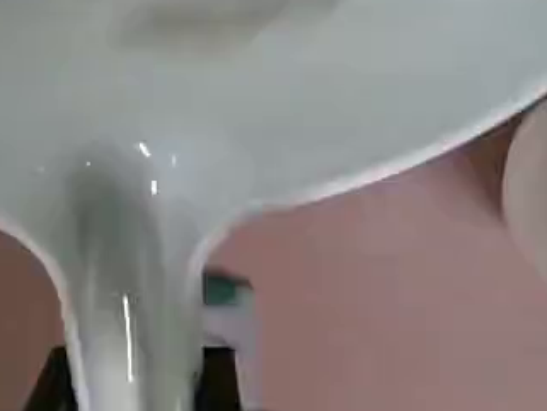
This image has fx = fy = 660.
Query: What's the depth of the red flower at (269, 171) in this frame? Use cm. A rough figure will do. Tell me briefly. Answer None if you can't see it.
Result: None
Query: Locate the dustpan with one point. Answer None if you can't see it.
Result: (128, 98)
